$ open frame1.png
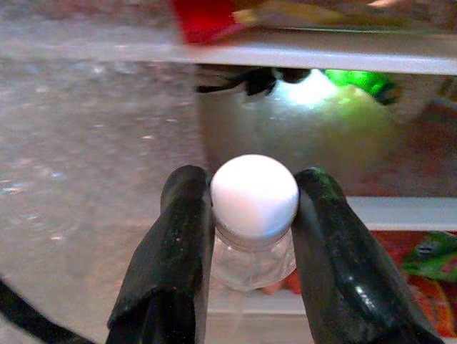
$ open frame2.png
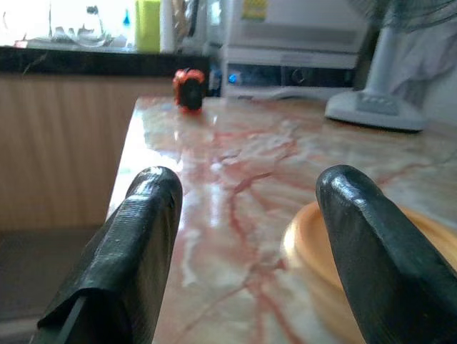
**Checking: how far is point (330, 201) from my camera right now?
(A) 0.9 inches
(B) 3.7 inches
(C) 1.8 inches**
B

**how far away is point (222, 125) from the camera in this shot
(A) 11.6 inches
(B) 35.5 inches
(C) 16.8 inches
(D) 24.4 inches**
D

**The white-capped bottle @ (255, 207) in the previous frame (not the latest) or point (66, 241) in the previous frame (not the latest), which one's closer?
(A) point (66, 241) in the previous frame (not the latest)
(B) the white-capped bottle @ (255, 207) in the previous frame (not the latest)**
B

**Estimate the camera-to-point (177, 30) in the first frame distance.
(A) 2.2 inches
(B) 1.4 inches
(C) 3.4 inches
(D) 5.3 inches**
D

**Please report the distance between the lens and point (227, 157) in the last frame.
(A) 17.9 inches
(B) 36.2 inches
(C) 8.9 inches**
A

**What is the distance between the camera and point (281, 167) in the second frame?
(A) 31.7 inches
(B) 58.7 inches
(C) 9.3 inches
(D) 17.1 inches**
D

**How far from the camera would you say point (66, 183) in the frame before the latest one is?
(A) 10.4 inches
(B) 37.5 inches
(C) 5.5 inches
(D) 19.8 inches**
C

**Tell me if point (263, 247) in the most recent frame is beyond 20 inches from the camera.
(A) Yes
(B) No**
B

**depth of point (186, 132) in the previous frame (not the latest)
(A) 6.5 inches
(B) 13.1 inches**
A

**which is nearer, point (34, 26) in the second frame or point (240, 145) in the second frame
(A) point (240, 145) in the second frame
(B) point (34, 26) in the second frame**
A

